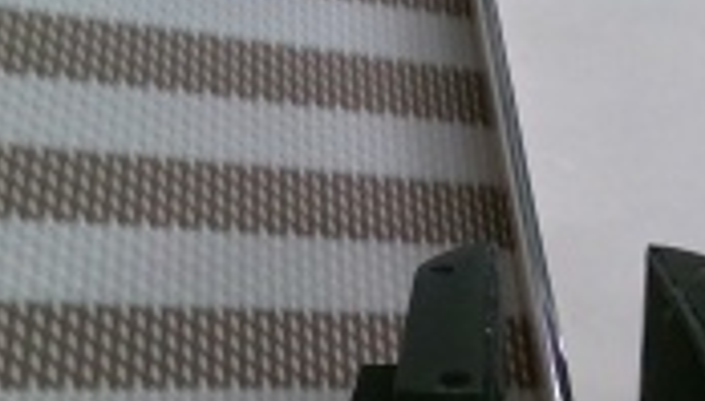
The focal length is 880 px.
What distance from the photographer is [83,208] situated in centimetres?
12.4

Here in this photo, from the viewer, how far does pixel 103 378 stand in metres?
0.114

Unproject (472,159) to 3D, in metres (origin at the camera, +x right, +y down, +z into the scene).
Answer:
(0.020, -0.006, 0.142)

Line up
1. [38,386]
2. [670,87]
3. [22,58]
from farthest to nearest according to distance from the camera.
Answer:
[670,87], [22,58], [38,386]

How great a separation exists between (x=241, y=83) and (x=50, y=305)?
4.4cm

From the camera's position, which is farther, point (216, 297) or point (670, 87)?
point (670, 87)

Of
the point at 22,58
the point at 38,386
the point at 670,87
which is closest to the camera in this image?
the point at 38,386

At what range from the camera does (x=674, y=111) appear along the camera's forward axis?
0.155 m

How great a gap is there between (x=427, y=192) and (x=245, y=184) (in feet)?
0.091

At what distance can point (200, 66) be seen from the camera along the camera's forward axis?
13.9cm

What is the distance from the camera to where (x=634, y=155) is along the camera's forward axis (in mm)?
146

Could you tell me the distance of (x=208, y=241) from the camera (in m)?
0.126

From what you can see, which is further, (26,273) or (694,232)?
(694,232)

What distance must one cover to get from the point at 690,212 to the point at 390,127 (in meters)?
0.052

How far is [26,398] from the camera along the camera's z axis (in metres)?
0.111

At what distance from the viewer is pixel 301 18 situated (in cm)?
14.9

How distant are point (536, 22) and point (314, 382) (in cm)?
8.1

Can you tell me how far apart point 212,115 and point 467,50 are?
46 mm

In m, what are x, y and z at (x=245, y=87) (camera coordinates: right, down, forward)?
(-0.016, -0.017, 0.140)

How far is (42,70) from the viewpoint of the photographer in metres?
0.133

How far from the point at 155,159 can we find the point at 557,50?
0.073 m

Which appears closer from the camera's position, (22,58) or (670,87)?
(22,58)

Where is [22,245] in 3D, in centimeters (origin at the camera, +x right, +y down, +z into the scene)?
(-4.1, 0.6, 12.0)
